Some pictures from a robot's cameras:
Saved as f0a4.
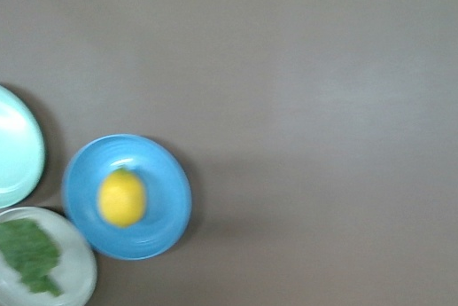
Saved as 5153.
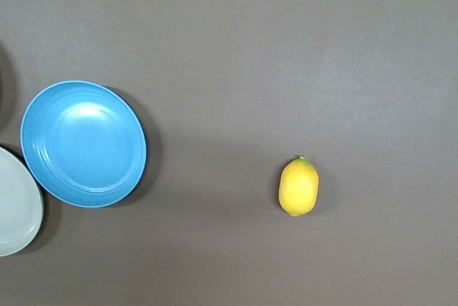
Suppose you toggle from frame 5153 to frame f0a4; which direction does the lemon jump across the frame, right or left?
left
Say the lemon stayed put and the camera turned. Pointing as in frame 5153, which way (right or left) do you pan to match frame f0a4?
right
